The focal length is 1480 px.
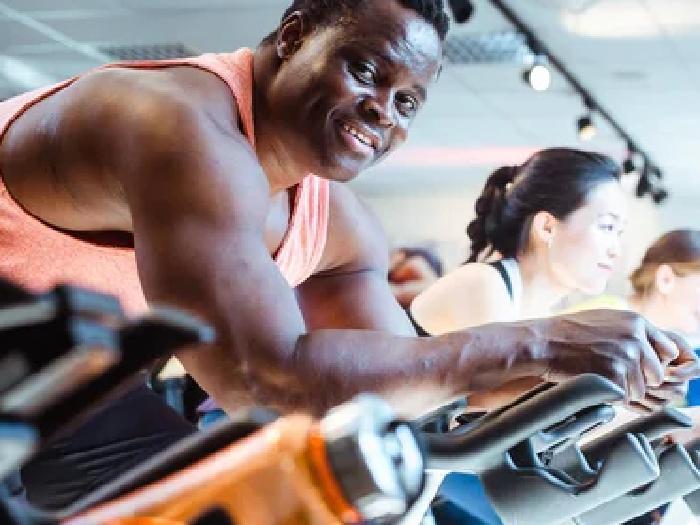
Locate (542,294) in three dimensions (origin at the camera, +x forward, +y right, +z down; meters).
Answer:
(3.43, 0.45, 0.07)

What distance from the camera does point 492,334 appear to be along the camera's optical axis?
1312 mm

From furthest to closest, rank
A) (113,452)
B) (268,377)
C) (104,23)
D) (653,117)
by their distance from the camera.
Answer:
(653,117)
(104,23)
(113,452)
(268,377)

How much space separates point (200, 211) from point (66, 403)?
0.57m

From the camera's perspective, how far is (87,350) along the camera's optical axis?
663mm

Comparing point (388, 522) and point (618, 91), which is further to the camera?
point (618, 91)

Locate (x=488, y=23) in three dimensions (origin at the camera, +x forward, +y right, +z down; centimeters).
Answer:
(696, 65, -112)

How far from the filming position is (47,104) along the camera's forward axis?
154cm

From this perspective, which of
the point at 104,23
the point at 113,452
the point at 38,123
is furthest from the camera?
the point at 104,23

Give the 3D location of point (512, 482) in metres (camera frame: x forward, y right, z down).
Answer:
(1.41, 0.15, 0.21)

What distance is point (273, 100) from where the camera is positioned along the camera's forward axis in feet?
5.51

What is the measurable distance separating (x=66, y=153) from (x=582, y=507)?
62cm

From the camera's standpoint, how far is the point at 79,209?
1502mm

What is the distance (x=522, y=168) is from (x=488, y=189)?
0.10m

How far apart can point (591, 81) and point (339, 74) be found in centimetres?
638

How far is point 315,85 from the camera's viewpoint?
1.64m

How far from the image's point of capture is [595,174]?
139 inches

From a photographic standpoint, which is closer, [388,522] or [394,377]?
[388,522]

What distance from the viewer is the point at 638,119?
8645mm

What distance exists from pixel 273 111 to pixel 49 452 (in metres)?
0.50

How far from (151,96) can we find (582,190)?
2.20m

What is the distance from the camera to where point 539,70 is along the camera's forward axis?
6754mm

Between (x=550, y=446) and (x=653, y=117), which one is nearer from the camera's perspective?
(x=550, y=446)
